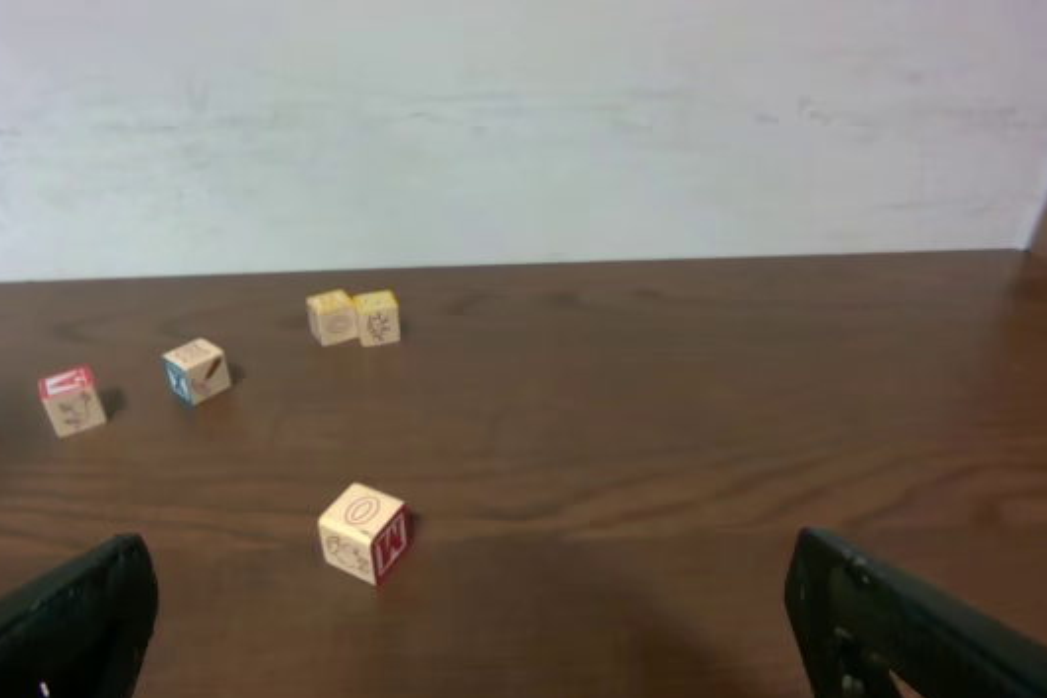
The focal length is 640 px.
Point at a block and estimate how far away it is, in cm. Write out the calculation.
Pixel: (365, 523)
Endpoints: (324, 513), (404, 550)
Size in the image = sqrt((404 - 324)^2 + (550 - 513)^2) = 88 px
Actual size ≈ 4.3 cm
Depth = focal length * actual size / size in the image = 640 * 4.3 / 88 = 31.3 cm
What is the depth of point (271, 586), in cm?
29.9
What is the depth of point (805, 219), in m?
0.573
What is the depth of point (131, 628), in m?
0.092
